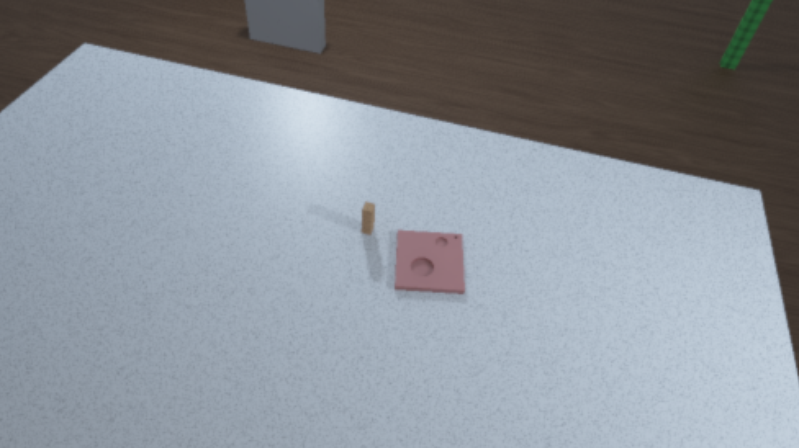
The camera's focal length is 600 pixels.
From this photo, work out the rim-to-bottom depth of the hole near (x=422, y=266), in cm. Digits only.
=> 0.6
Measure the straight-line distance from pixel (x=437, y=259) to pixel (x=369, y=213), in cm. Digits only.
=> 11.8
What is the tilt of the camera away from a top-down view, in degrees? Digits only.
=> 41
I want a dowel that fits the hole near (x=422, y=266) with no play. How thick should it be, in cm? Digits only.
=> 3.3
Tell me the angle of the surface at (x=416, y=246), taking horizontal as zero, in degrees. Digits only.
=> 0
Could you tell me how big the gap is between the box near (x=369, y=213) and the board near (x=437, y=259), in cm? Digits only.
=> 3.6
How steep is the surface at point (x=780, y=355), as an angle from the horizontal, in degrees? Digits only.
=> 0
